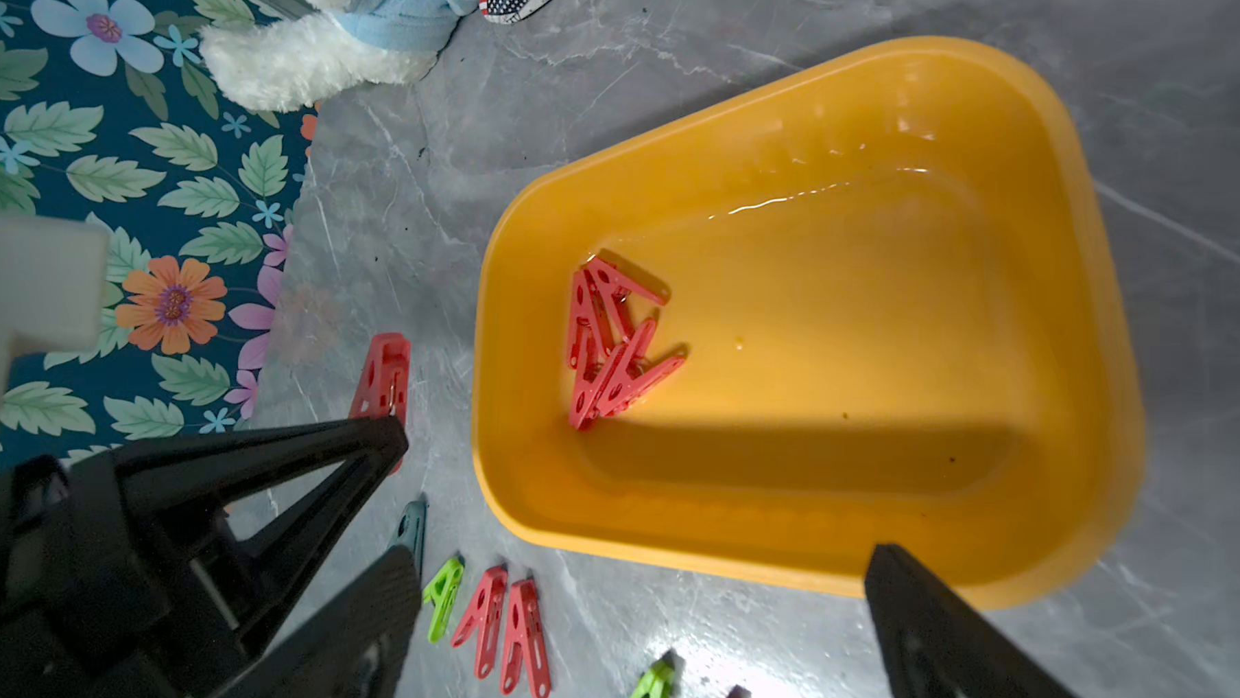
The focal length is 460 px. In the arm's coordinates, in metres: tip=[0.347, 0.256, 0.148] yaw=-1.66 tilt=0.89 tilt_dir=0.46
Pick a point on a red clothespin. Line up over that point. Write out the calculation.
Red clothespin: at (481, 620)
Spot straight below the gripper: (792, 506)
Error right in the image ~ -0.191 m
Error up in the image ~ -0.075 m
Image right, in the arm's axes = (cos(yaw), sin(yaw)) = (cos(-1.66), sin(-1.66)) = (-0.089, -0.996)
Image up, in the arm's axes = (-sin(yaw), cos(yaw)) = (0.996, -0.089)
Move = error right * image right + error up * image up = -0.191 * (-0.089, -0.996) + (-0.075) * (0.996, -0.089) = (-0.058, 0.197) m
New position = tip + move = (0.347, 0.256) + (-0.058, 0.197) = (0.289, 0.453) m
Distance to move = sqrt((-0.058)**2 + 0.197**2) = 0.205 m
Lined up before moving (within 0.02 m)? 0.205 >= 0.02, so no
